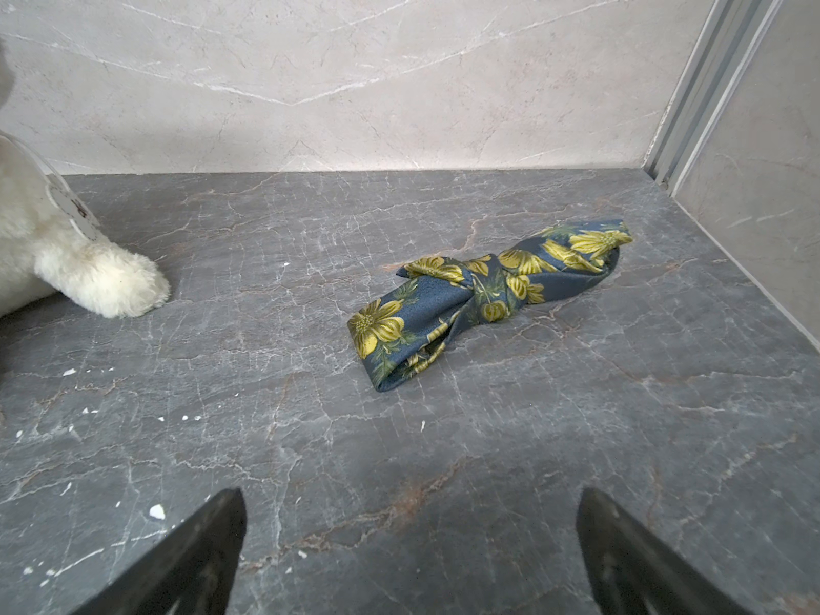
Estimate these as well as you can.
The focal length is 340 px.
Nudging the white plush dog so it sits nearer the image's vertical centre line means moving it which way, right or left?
right
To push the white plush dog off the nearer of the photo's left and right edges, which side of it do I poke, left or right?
right
